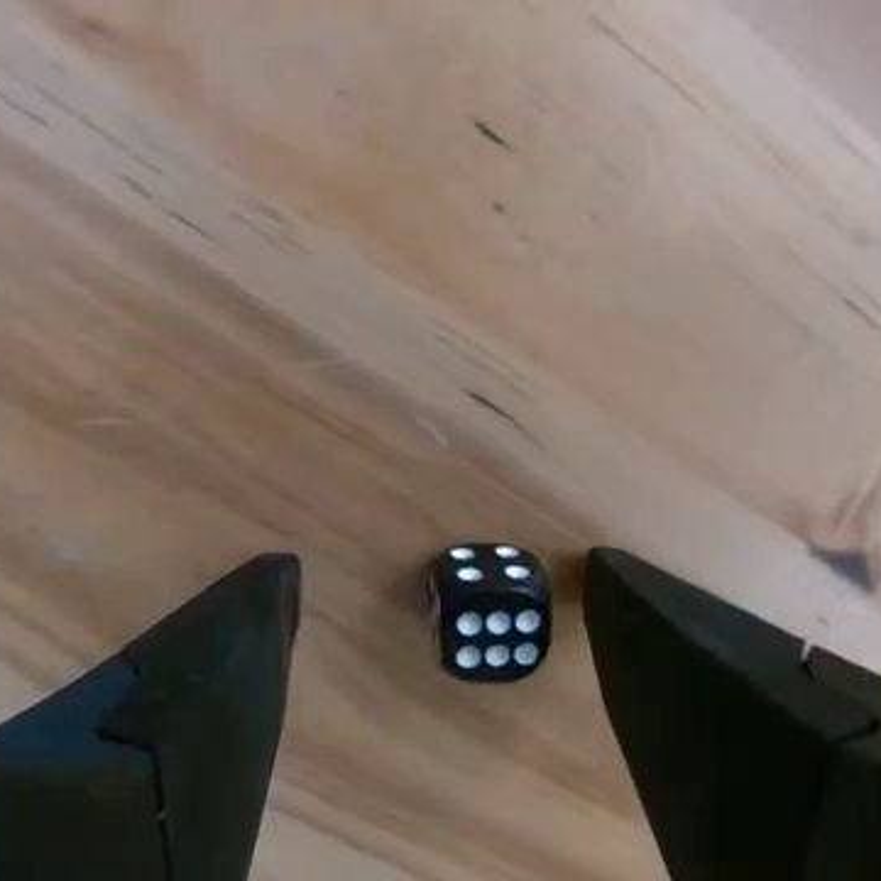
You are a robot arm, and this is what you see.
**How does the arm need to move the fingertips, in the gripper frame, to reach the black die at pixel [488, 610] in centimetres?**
Right: 0.4 centimeters; down: 0.1 centimeters; back: 0.7 centimeters.

